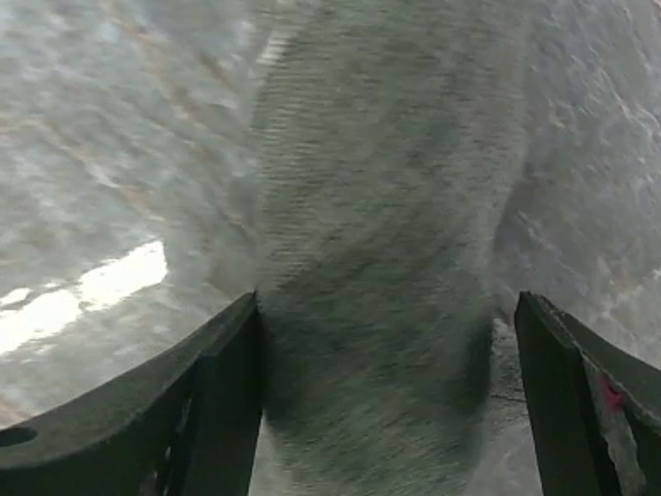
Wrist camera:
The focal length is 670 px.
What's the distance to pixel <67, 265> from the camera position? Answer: 157 mm.
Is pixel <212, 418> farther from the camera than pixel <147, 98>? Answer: No.
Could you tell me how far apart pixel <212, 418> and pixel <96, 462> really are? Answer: 37 mm.
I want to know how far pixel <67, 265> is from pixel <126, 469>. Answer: 92 mm.
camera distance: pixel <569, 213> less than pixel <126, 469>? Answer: No.
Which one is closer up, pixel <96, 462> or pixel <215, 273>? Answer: Pixel <96, 462>.
